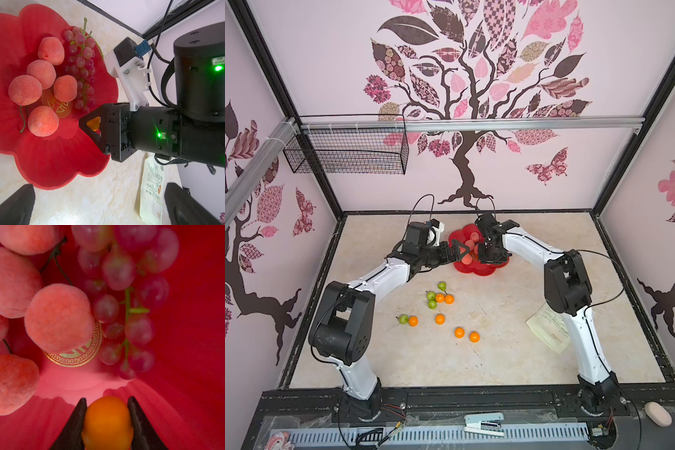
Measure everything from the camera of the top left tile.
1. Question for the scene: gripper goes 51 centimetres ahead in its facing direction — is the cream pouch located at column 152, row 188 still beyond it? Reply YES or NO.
NO
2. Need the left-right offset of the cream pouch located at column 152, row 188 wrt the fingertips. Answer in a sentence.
The lateral offset of the cream pouch located at column 152, row 188 from the gripper fingertips is 164 millimetres right.
